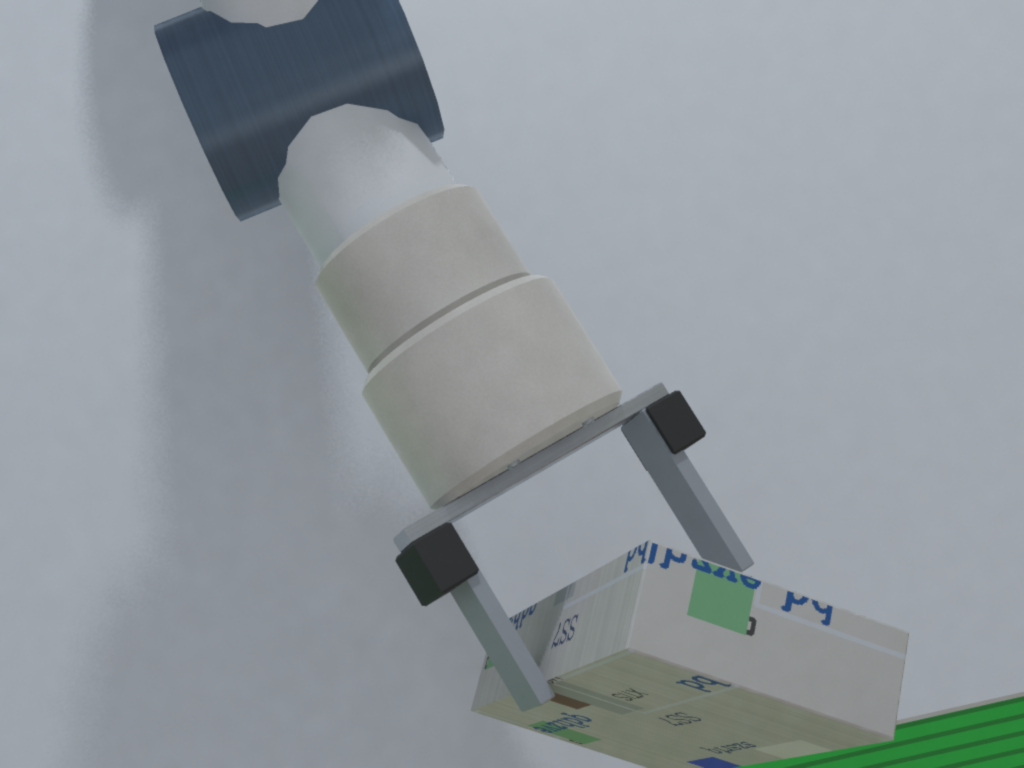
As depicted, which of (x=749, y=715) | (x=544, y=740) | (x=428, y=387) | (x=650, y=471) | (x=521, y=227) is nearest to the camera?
(x=749, y=715)

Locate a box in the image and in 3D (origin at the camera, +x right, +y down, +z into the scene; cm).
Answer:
(701, 666), at (5.8, 8.6, 44.0)

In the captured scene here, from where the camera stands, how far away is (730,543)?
0.539 m

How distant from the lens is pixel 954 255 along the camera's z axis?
700mm

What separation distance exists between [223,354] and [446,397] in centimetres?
22.4

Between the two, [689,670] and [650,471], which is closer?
[689,670]

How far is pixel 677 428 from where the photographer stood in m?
0.545

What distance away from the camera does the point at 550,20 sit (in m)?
0.729

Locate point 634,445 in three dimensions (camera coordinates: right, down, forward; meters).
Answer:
(0.048, 0.024, 0.563)

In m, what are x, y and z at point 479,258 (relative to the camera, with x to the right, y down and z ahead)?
(-0.012, -0.045, 0.518)

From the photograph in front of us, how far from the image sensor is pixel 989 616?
663mm

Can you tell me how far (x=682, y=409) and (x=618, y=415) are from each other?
0.025 meters

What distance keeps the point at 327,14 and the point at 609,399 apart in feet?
0.566

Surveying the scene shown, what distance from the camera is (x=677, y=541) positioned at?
0.672 metres

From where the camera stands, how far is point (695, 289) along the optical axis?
698 millimetres

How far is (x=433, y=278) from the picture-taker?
20.12 inches

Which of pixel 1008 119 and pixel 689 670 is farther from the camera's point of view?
pixel 1008 119

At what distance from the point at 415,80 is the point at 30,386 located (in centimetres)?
27.7
